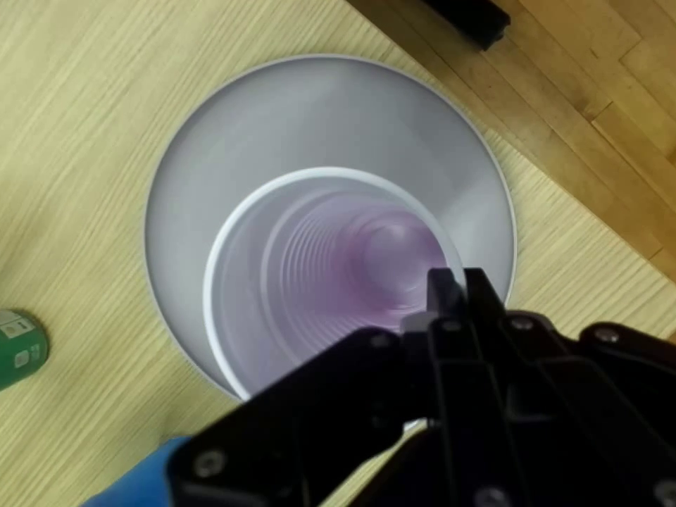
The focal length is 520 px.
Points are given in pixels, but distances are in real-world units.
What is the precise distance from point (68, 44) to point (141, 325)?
0.213 meters

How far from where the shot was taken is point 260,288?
19.7 cm

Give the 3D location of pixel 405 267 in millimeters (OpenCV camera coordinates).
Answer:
(35, 7, 266)

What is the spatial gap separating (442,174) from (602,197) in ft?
2.690

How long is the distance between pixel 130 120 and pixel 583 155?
909 mm

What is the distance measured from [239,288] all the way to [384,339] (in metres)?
0.082

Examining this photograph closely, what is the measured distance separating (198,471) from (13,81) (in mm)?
410

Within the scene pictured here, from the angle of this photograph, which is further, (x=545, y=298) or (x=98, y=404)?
(x=98, y=404)

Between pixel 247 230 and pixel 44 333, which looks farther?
pixel 44 333

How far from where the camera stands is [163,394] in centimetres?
41.4

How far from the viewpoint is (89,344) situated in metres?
0.416

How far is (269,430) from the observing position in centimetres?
9.3

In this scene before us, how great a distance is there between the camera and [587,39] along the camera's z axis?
3.199 feet

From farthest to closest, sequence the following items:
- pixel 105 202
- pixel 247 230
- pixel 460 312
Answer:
pixel 105 202, pixel 247 230, pixel 460 312

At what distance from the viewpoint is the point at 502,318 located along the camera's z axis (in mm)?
129

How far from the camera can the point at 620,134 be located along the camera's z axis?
1000 mm

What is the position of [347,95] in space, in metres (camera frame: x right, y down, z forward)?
(0.007, -0.110, 0.359)

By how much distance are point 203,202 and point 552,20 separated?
88.5 centimetres

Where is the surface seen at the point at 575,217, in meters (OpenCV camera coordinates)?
(0.165, -0.025, 0.350)

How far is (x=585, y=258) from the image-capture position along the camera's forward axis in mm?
354

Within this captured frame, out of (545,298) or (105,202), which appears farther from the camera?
(105,202)

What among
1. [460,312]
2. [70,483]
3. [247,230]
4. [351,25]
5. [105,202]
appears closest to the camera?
[460,312]

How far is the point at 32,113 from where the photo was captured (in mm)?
395
